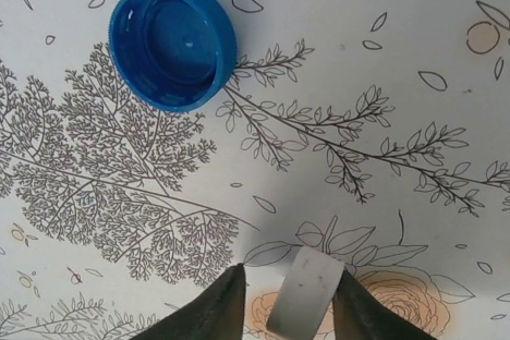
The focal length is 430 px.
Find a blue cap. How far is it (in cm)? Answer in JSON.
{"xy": [173, 46], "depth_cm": 11.8}
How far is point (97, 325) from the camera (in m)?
0.200
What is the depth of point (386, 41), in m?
0.106
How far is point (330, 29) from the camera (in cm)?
10.8
